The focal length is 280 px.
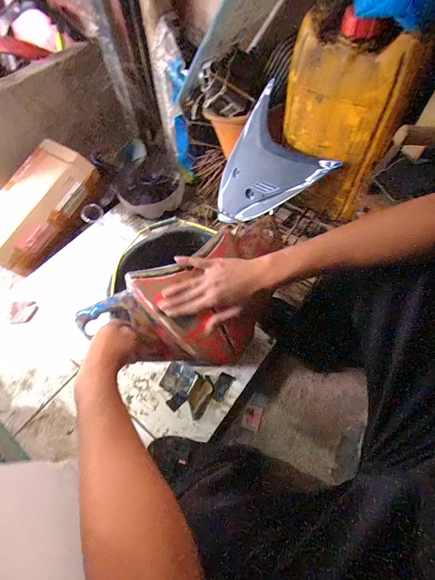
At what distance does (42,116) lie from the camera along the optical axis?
1.11 metres

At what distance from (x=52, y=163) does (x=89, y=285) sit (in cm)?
49.6

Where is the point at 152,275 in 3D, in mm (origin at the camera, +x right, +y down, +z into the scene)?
(-107, -24, 472)

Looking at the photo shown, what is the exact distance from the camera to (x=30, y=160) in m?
1.01

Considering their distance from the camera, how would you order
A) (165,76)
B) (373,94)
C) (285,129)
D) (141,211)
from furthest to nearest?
(141,211) → (165,76) → (285,129) → (373,94)

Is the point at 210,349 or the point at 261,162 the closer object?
the point at 210,349

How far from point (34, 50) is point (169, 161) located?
0.72 meters

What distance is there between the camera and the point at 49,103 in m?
1.08

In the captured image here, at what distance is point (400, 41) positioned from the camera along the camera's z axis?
0.44 m

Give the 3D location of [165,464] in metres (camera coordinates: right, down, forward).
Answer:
(-0.118, 0.395, 0.645)

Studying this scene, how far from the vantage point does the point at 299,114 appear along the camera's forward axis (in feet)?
1.98

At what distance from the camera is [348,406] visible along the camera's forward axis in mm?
752

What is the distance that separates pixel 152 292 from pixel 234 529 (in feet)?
1.62

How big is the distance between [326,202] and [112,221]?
77.8cm

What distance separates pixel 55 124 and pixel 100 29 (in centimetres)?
40.5

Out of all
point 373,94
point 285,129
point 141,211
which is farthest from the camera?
point 141,211

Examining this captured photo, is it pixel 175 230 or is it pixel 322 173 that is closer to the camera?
pixel 322 173

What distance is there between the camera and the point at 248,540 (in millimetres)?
548

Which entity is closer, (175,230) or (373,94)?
(373,94)

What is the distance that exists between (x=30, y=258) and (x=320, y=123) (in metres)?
0.97

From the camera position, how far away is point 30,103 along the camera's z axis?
42.19 inches

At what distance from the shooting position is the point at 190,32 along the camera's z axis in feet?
2.94

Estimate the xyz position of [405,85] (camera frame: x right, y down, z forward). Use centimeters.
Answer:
(31.5, -34.3, 47.6)
